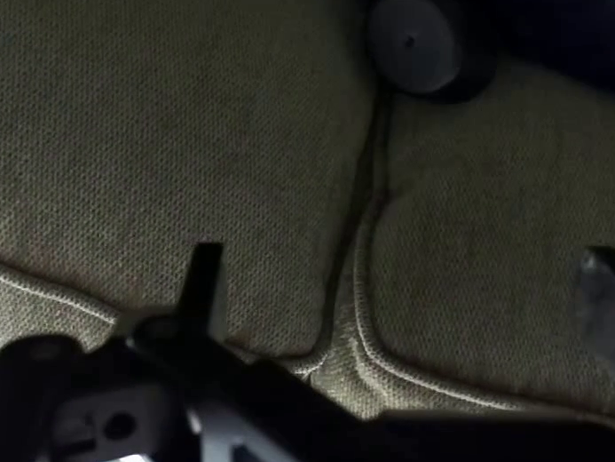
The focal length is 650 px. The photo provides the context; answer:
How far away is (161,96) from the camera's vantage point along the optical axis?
360 mm

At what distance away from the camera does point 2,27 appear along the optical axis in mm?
339

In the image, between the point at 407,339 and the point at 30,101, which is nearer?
the point at 30,101

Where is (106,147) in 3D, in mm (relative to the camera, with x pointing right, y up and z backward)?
(-109, 45, -345)

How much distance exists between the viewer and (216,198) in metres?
0.36

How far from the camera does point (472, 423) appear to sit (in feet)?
0.32

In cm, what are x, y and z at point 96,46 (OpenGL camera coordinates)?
(-11.8, 10.3, -35.3)

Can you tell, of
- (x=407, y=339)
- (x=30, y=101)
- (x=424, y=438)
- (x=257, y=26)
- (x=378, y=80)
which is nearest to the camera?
(x=424, y=438)

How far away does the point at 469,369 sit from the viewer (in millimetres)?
365

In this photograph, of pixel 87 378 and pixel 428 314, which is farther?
pixel 428 314

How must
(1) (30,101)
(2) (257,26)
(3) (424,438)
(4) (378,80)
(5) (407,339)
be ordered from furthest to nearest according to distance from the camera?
(4) (378,80) > (2) (257,26) > (5) (407,339) > (1) (30,101) > (3) (424,438)

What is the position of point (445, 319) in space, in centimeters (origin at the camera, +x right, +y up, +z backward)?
(7.6, -4.9, -37.2)

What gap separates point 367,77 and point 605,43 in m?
0.14

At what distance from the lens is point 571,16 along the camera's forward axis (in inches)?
15.58

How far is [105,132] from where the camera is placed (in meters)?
0.35

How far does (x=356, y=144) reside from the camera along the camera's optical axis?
42.1 centimetres

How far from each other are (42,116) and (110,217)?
0.211 feet

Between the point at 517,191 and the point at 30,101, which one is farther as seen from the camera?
the point at 517,191

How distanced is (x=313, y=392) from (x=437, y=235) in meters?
0.31

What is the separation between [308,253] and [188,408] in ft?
0.93

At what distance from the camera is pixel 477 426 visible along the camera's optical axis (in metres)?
0.10

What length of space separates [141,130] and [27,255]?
9.1cm

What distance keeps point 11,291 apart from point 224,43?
18.7 cm
